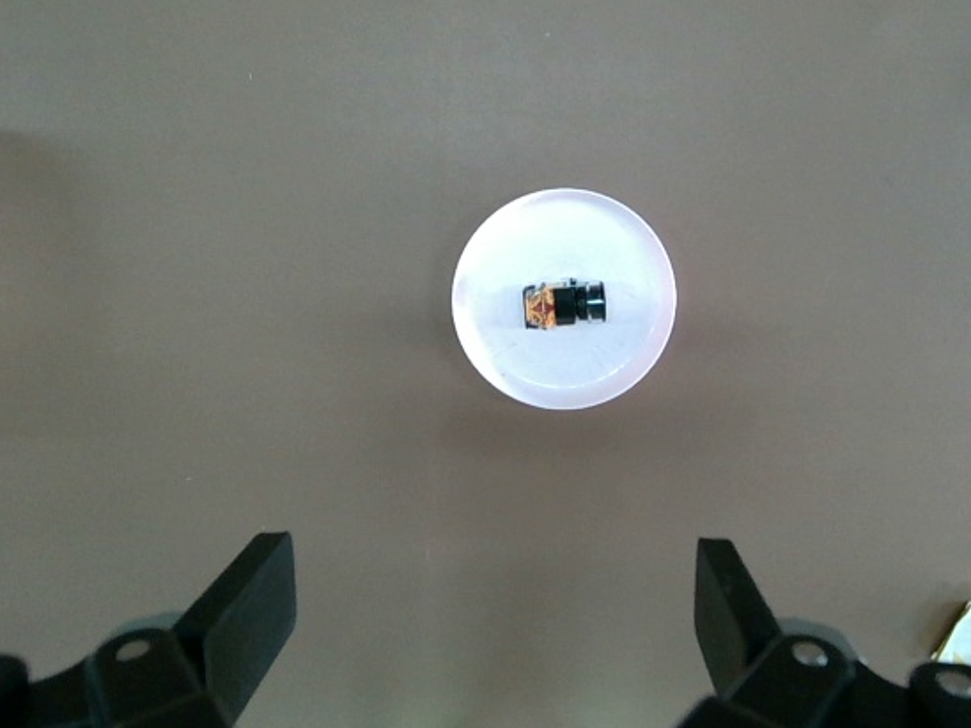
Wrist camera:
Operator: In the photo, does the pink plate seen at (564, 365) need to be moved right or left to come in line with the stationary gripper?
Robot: left
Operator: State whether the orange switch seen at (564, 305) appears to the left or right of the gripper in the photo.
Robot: right
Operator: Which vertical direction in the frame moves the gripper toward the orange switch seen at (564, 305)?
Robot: up
